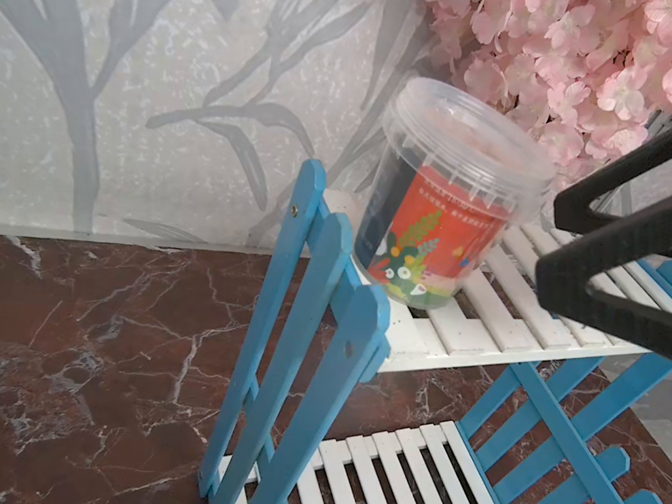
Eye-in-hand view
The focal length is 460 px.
The camera sees the shelf @ (496, 329) at a depth of 207 mm.
The direct distance between the shelf @ (496, 329) and pixel (283, 196) works out to 469 mm.
The distance between the lens and pixel (143, 45) is 484 mm.
From pixel (95, 482) to pixel (181, 72) it is 376 mm.
Of the pair pixel (190, 229) and pixel (181, 72), the one farther out is pixel (190, 229).
A string stretched from pixel (190, 229) to pixel (143, 45) would measure 212 mm.
Pixel (628, 400) lies at roughly 341 mm from the camera.
